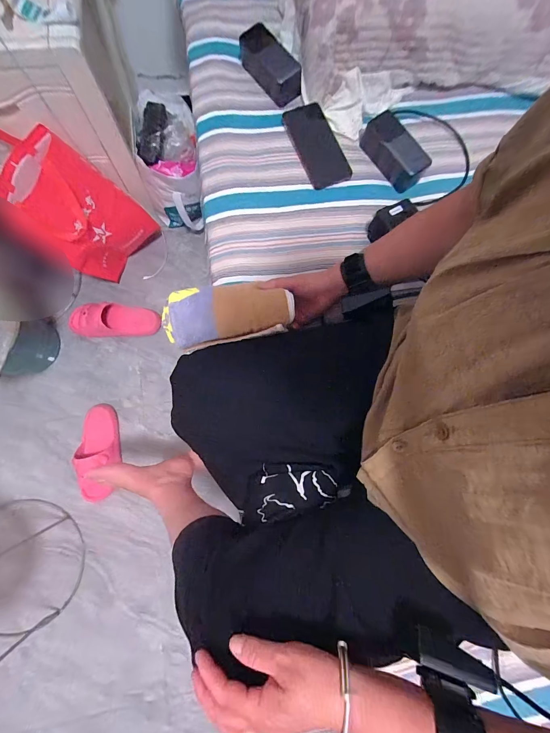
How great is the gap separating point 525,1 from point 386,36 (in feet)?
0.925

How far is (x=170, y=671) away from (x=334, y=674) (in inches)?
34.08

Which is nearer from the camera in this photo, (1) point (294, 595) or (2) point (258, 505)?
(1) point (294, 595)

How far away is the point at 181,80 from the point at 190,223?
590mm

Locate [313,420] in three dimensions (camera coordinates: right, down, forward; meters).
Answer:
(0.061, 0.085, 0.468)

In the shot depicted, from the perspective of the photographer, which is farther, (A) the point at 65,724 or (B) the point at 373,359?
(A) the point at 65,724

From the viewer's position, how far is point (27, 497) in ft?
2.991

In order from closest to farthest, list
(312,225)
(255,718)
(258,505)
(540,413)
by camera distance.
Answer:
(540,413) → (255,718) → (258,505) → (312,225)

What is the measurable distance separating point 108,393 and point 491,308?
1028mm

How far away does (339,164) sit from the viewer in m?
0.560

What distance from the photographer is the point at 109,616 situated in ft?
2.817

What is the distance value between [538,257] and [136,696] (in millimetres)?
1276

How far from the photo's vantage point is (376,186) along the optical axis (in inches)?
22.47

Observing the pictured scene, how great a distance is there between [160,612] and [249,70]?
1.350 metres

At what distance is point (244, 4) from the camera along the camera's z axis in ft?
2.292

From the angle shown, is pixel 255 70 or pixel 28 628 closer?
pixel 255 70

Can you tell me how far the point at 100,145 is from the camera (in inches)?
35.07

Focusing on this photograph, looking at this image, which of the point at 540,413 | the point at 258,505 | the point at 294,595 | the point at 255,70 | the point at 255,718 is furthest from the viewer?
the point at 255,70

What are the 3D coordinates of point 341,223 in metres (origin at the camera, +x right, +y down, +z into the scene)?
(0.120, -0.259, 0.544)

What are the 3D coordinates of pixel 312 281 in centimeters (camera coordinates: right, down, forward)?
(5.7, -13.0, 45.7)

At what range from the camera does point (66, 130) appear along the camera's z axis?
838 millimetres

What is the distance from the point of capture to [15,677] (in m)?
0.817

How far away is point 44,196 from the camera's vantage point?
28.79 inches
